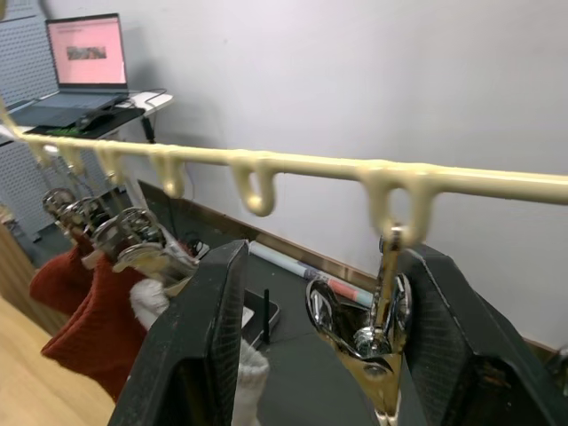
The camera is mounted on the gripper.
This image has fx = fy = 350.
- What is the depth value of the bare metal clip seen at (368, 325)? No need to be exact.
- Approximately 86 mm
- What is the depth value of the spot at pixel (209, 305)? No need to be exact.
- Approximately 69 mm
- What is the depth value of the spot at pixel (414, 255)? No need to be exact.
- Approximately 81 mm
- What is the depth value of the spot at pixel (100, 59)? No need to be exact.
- Approximately 1094 mm
